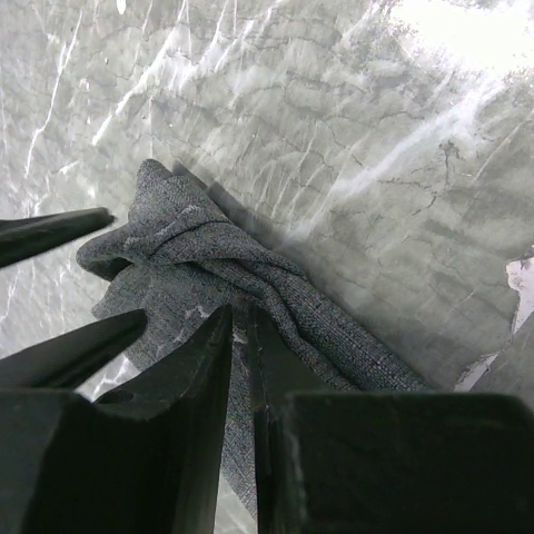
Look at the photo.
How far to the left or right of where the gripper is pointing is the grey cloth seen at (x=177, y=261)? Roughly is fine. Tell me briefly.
For the grey cloth: 0.02m left.
